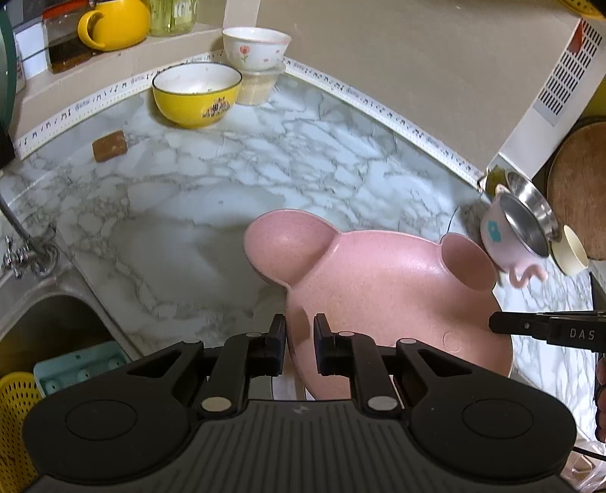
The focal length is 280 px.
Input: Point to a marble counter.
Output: x=264, y=162
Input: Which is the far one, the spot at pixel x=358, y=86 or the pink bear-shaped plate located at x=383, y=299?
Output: Out of the spot at pixel x=358, y=86 and the pink bear-shaped plate located at x=383, y=299, the one further from the camera is the spot at pixel x=358, y=86.
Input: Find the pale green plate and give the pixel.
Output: I don't see a pale green plate.
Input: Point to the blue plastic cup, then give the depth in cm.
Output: I can't see the blue plastic cup here.
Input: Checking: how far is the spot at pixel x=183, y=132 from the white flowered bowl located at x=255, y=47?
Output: From the spot at pixel x=183, y=132 to the white flowered bowl located at x=255, y=47 it is 16.6 centimetres.
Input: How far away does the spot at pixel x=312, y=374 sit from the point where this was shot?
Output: The spot at pixel x=312, y=374 has a depth from the camera of 14.5 centimetres.
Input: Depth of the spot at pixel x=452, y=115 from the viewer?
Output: From the viewpoint of this photo, the spot at pixel x=452, y=115 is 33.7 centimetres away.
